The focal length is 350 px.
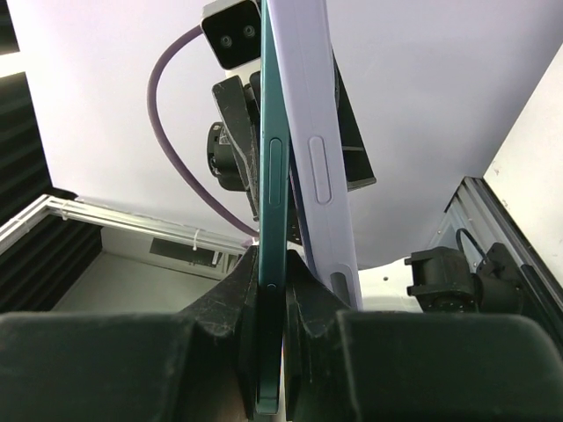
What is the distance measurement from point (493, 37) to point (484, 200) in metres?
0.268

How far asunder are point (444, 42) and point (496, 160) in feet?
0.723

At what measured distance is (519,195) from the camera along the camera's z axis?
20.55 inches

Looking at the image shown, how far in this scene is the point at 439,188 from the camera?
2.342 feet

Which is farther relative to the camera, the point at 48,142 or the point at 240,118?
the point at 48,142

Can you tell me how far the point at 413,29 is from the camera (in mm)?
552

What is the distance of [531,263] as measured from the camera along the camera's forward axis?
0.469m

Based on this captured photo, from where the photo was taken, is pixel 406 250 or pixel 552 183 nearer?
pixel 552 183

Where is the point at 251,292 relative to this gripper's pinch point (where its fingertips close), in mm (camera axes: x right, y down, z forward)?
(-5, 3, -57)

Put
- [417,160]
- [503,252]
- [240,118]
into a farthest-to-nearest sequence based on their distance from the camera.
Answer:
[417,160], [503,252], [240,118]

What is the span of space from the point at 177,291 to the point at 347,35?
3.279m

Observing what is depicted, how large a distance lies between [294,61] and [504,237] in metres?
0.573

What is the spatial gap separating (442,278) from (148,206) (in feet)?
2.147

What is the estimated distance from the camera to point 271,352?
99mm

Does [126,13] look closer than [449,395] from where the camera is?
No

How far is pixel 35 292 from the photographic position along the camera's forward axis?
2843 mm

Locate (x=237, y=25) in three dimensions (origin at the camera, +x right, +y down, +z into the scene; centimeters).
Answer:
(-3.1, -13.2, 24.6)

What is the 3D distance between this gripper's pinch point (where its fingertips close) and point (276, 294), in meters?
0.050

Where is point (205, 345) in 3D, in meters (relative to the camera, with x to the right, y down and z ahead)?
(-0.009, 0.017, 0.042)

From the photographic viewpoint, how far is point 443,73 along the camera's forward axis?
585 millimetres

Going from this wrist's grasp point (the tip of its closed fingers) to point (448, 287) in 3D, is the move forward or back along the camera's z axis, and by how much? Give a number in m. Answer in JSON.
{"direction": "forward", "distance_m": 0.278}

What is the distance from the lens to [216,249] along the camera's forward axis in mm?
836

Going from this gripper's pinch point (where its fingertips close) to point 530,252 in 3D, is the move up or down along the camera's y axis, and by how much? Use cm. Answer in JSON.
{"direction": "down", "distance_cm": 4.1}

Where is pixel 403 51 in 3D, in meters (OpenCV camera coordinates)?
(0.206, -0.264, 0.573)

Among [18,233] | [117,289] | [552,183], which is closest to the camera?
[552,183]

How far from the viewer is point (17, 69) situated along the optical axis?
2.031 meters

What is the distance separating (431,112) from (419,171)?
0.401ft
